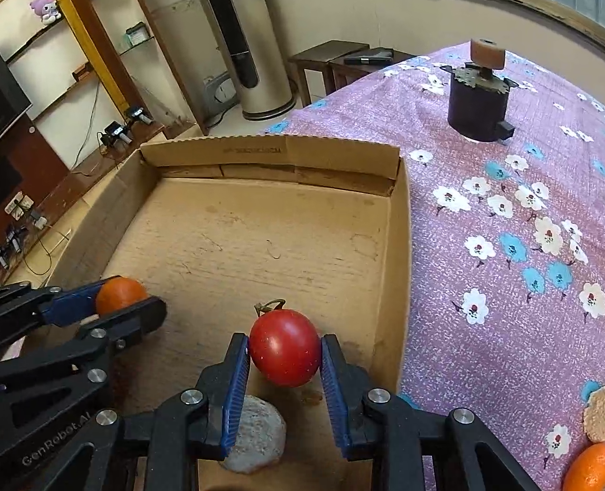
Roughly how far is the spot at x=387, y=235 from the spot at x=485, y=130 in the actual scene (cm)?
The distance from the spot at x=387, y=235 to the spot at x=485, y=130 is 16 cm.
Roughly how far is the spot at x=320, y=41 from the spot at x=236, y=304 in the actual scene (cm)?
The distance from the spot at x=320, y=41 to the spot at x=236, y=304 is 180 cm.
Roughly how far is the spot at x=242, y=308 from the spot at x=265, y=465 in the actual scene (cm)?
The distance from the spot at x=242, y=308 to the spot at x=265, y=465 is 9 cm.
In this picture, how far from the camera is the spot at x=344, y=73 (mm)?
From where the picture was taken, the spot at x=344, y=73 is about 1099 mm away.
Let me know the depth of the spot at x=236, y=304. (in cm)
The depth of the spot at x=236, y=304 is 15 cm.
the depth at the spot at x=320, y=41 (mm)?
The spot at x=320, y=41 has a depth from the camera of 1423 mm.
